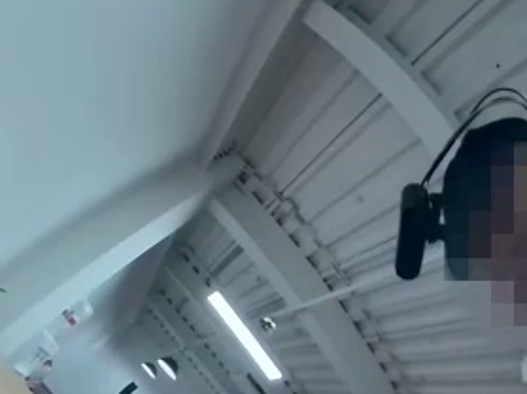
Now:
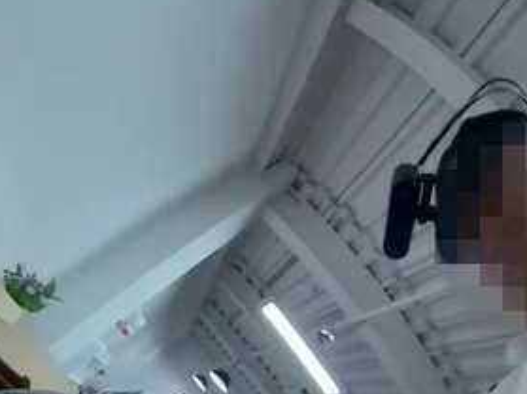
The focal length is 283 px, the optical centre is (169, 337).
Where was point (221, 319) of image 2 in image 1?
[169, 307]
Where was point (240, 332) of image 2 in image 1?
[188, 320]
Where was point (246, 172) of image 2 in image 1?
[193, 164]
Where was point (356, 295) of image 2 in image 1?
[296, 284]
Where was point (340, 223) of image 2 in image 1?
[284, 216]
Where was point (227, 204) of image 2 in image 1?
[173, 194]
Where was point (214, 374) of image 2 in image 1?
[162, 361]
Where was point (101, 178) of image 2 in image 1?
[46, 165]
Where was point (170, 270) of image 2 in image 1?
[117, 259]
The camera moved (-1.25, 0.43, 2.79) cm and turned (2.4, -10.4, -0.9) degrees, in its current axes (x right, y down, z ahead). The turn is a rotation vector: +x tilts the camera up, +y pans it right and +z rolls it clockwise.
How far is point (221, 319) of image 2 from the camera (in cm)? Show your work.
Same point in image 1: (169, 307)
Lens distortion: small
Without the rotation = (169, 307) rotated by (-2.4, 10.4, 0.9) degrees = (221, 319)
Disparity in x = 221 - 221 = 0 px, too small to triangulate
Depth by eye ≈ 455.0 cm
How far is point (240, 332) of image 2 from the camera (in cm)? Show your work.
Same point in image 1: (188, 320)
Lens distortion: small
Without the rotation = (188, 320) rotated by (-2.4, 10.4, 0.9) degrees = (241, 332)
Disparity in x = 241 - 240 = 1 px, too small to triangulate
Depth by eye ≈ 443.2 cm
